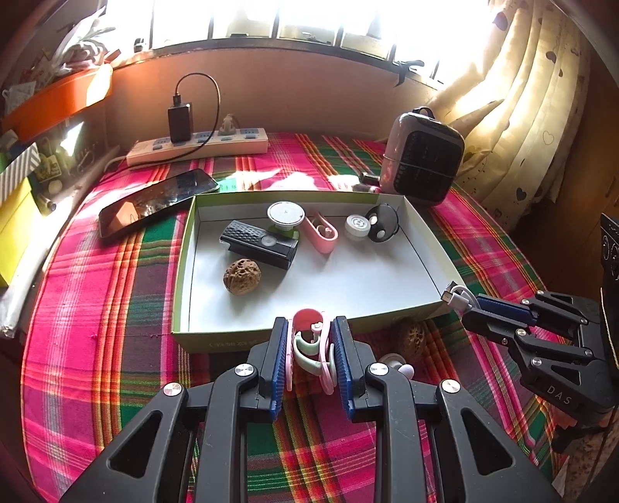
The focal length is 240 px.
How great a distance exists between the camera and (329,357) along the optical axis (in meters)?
0.11

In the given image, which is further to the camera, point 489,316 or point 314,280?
point 314,280

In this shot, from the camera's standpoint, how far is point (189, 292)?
6.81 inches

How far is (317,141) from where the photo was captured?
17.86 inches

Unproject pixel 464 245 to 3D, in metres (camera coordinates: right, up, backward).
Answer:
(0.223, 0.026, -0.293)

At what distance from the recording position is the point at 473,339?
0.19 m

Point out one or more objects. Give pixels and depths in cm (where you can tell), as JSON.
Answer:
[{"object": "white disc", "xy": [285, 215], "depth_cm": 21.1}, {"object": "power strip", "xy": [197, 149], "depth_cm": 32.3}, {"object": "phone", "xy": [155, 201], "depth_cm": 23.4}, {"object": "walnut", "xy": [242, 277], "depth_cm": 17.3}, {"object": "white cap", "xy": [358, 226], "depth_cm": 23.8}, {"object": "curtain", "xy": [522, 116]}]

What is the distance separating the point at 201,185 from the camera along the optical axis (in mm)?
265

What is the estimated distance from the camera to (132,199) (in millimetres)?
232

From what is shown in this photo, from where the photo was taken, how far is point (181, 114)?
0.950 ft

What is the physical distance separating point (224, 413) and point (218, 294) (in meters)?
0.14

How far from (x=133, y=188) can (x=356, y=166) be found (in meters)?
0.37

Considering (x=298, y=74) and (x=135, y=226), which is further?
(x=298, y=74)

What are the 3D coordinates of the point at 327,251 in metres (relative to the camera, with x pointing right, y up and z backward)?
(0.017, 0.011, -0.230)

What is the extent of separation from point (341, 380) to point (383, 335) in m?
0.11

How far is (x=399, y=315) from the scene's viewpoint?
165 millimetres

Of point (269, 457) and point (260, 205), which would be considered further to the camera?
point (260, 205)

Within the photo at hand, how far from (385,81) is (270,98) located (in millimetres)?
274
